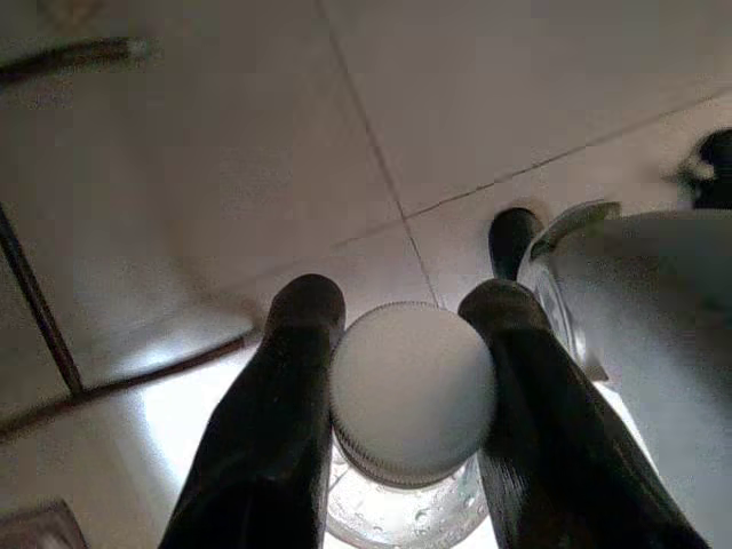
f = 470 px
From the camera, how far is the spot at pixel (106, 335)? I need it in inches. 24.5 inches
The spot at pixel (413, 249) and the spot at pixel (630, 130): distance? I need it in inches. 11.6 inches
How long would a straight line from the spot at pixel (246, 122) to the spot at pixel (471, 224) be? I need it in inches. 12.2 inches
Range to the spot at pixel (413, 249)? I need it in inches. 23.4 inches
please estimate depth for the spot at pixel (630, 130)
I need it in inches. 21.7 inches
